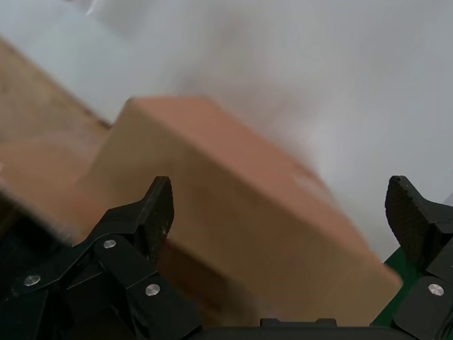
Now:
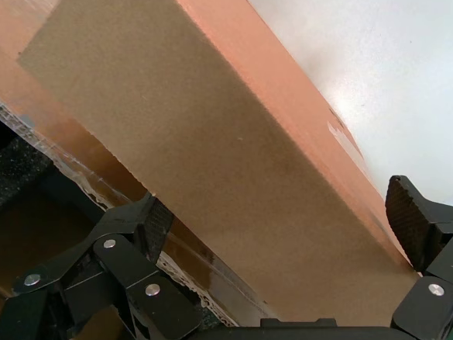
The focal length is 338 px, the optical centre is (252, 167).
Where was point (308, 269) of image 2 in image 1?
[270, 298]
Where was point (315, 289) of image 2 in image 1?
[279, 312]
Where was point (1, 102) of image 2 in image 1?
[52, 223]
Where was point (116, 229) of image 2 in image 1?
on the gripper
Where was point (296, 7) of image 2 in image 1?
[254, 98]
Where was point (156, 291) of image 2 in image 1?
on the gripper
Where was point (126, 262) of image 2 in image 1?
on the gripper
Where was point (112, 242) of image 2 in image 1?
on the gripper
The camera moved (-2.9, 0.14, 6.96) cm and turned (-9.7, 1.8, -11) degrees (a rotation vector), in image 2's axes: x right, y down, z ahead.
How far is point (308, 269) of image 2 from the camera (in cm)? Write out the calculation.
In image 1: (270, 298)
Lens distortion: small
Corrected for the turn = (270, 298) rotated by (9.7, -1.8, 11) degrees = (240, 236)
Parallax in x = 240 - 308 = -68 px
Pixels from centre = 240 - 252 = -12 px
Depth = (focal length · move right - pixels from centre · move ahead) / parallax = (338 · (-2.9) - (-12) · 6.96) / (-68) = (-980.2 - (-83.52)) / (-68) = -896.68 / (-68) = 13.2 cm
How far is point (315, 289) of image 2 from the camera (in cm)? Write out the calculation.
In image 1: (279, 312)
Lens distortion: small
Corrected for the turn = (279, 312) rotated by (9.7, -1.8, 11) degrees = (246, 250)
Parallax in x = 246 - 315 = -69 px
Pixels from centre = 246 - 252 = -6 px
Depth = (focal length · move right - pixels from centre · move ahead) / parallax = (338 · (-2.9) - (-6) · 6.96) / (-69) = (-980.2 - (-41.76)) / (-69) = -938.44 / (-69) = 13.6 cm
